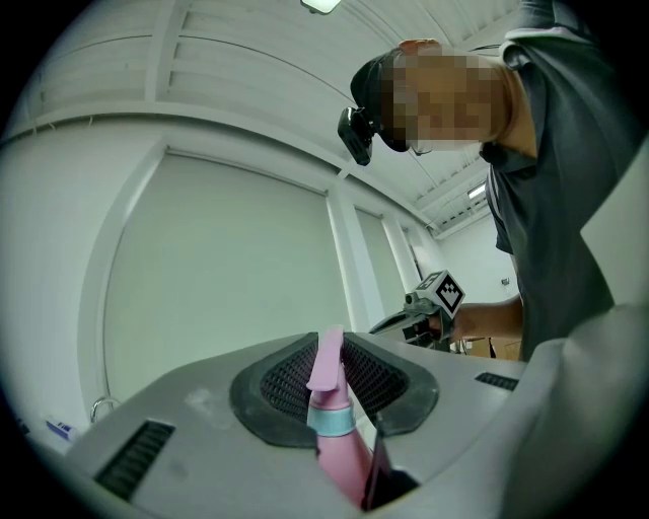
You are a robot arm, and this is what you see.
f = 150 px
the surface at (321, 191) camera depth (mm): 1504
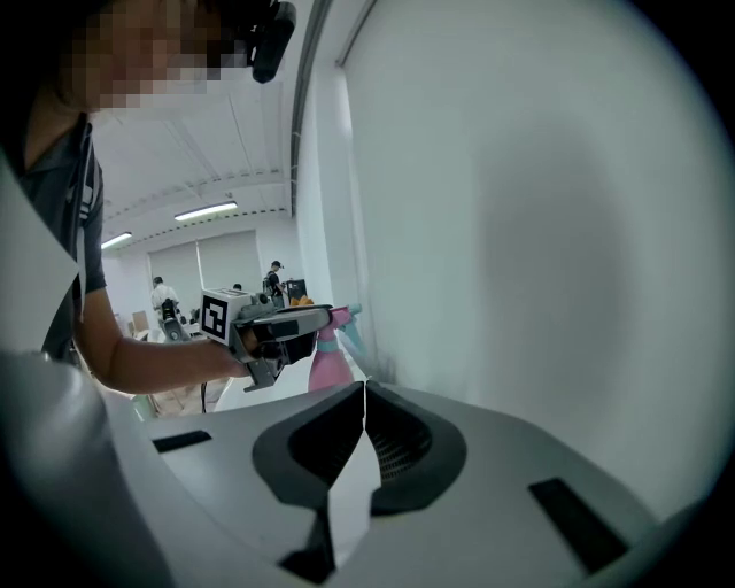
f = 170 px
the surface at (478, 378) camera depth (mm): 346
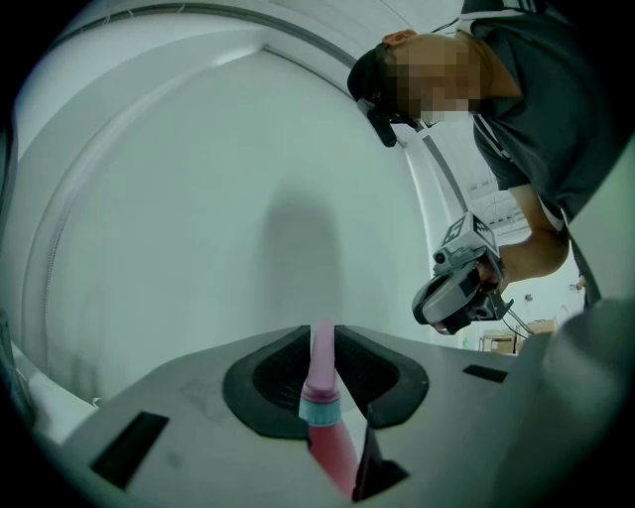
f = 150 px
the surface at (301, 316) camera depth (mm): 343
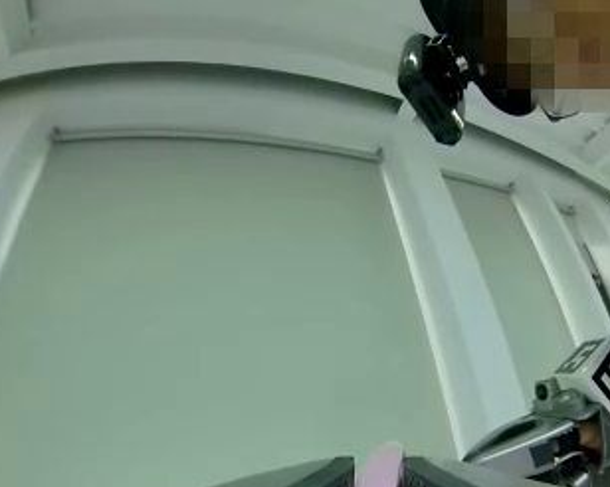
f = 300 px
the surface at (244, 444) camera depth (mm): 701
